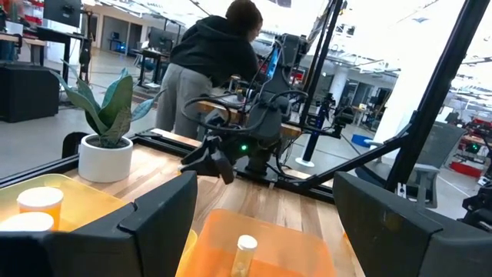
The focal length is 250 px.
teleop check: sideways distance from claw to the white round cap near (x=40, y=197)? In millimeters, please.
Answer: Left by 281 mm
If the gripper moves 120 mm in the direction it points, is it still short of the white round cap near (x=40, y=197), or not? Answer yes or no.
Answer: Yes
